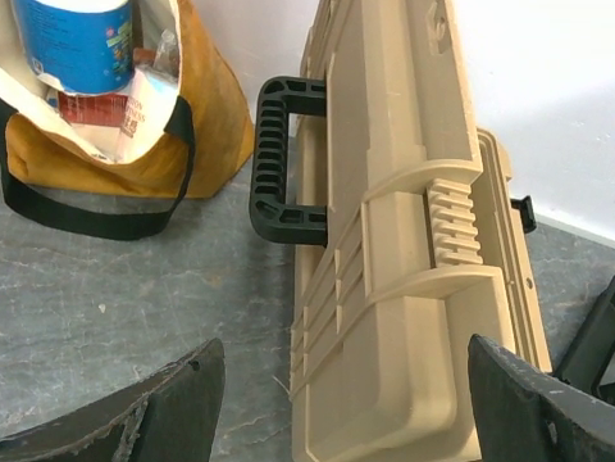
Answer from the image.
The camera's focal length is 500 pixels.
**Question:** Say whether the cloth bag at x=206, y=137 is left of the gripper.
A. No B. Yes
**Answer:** B

**Question:** Tell me how far into the scene the cloth bag sits, measured from the camera.
A. 9cm B. 29cm C. 50cm D. 16cm
**Answer:** C

